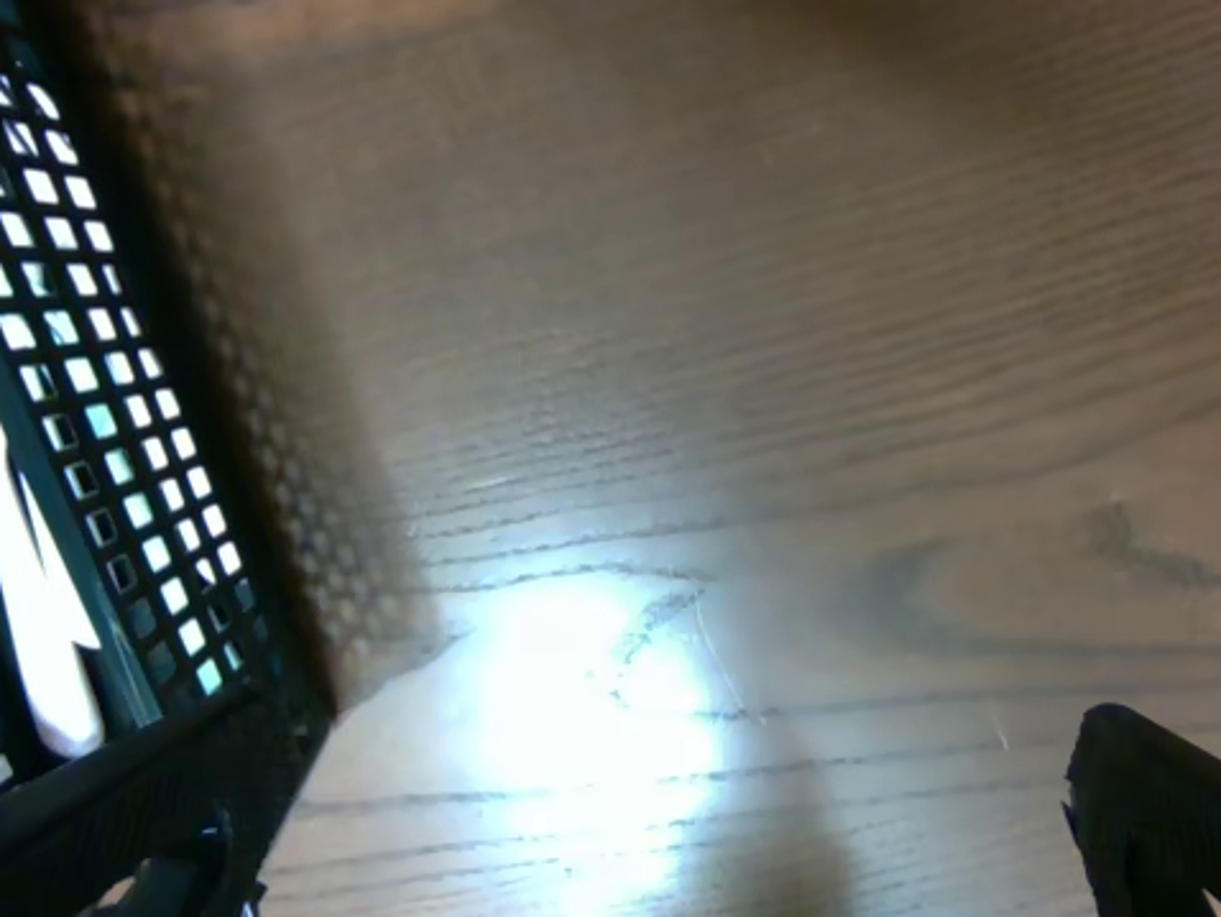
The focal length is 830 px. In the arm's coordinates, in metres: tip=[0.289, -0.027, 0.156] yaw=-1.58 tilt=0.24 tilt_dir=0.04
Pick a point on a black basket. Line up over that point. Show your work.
Black basket: pixel (3, 205)
Going straight down, the gripper lands at: (684, 464)
Error right in the image: about -0.162 m
Error up in the image: about 0.074 m
Image right, in the arm's axes = (cos(yaw), sin(yaw)) = (cos(-1.58), sin(-1.58)) = (-0.009, -1.000)
Image up, in the arm's axes = (-sin(yaw), cos(yaw)) = (1.000, -0.009)
Move = error right * image right + error up * image up = -0.162 * (-0.009, -1.000) + 0.074 * (1.000, -0.009) = (0.075, 0.161) m
Goal = tip + move = (0.289, -0.027) + (0.075, 0.161) = (0.364, 0.134) m
Distance to move = sqrt(0.075^2 + 0.161^2) = 0.178 m
Lined up already (within 0.02 m)? 0.178 >= 0.02, so no
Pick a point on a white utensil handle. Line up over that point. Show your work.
White utensil handle: pixel (49, 660)
Going straight down, the gripper lands at: (684, 464)
Error right in the image: about -0.209 m
Error up in the image: about -0.066 m
Image right, in the arm's axes = (cos(yaw), sin(yaw)) = (cos(-1.58), sin(-1.58)) = (-0.009, -1.000)
Image up, in the arm's axes = (-sin(yaw), cos(yaw)) = (1.000, -0.009)
Move = error right * image right + error up * image up = -0.209 * (-0.009, -1.000) + (-0.066) * (1.000, -0.009) = (-0.064, 0.210) m
Goal = tip + move = (0.289, -0.027) + (-0.064, 0.210) = (0.225, 0.183) m
Distance to move = sqrt((-0.064)^2 + 0.210^2) = 0.220 m
Lined up already (within 0.02 m)? 0.220 >= 0.02, so no
